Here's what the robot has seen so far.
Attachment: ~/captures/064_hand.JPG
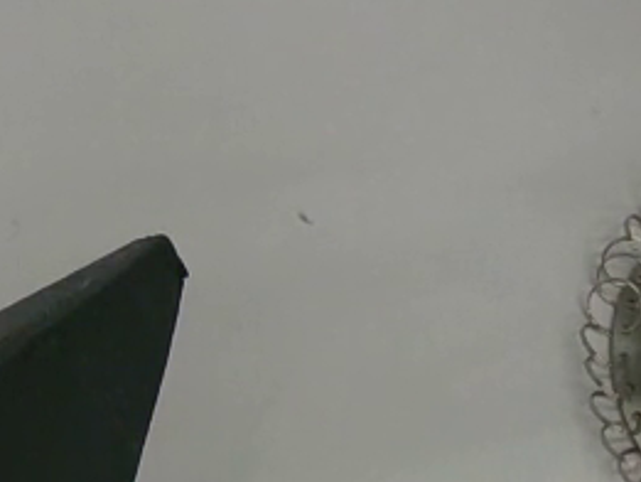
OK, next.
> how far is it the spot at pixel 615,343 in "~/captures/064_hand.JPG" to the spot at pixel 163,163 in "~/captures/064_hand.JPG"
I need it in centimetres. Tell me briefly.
Roughly 19.6 cm.
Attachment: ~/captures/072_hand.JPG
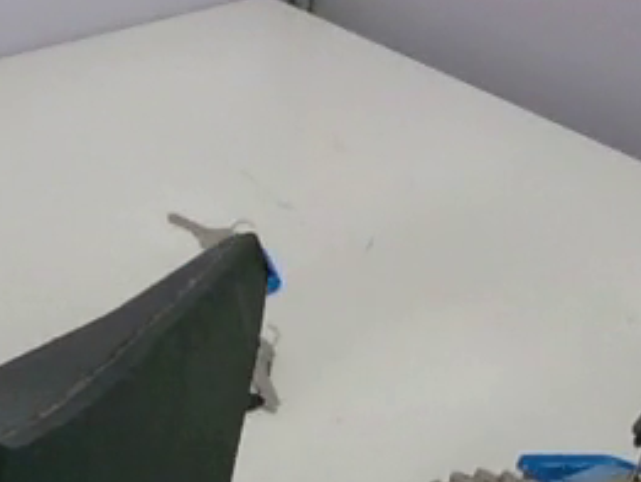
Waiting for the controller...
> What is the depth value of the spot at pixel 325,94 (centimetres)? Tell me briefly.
I'd estimate 81.0 cm.
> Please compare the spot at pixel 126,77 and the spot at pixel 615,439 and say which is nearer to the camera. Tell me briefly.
That's the spot at pixel 615,439.
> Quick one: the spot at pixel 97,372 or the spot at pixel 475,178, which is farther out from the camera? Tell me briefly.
The more distant is the spot at pixel 475,178.
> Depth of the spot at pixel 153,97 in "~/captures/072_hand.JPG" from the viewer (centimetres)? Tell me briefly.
I'd estimate 76.5 cm.
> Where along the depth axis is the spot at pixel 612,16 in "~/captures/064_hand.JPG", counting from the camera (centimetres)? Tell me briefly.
Approximately 42.7 cm.
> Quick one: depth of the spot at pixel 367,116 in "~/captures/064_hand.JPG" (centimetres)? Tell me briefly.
The camera is 41.3 cm from the spot at pixel 367,116 in "~/captures/064_hand.JPG".
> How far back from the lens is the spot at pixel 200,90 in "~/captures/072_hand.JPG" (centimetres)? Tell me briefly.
Roughly 78.8 cm.
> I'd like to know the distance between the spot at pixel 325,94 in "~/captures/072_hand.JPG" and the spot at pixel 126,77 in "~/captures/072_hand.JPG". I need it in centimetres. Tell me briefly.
The distance is about 15.9 cm.
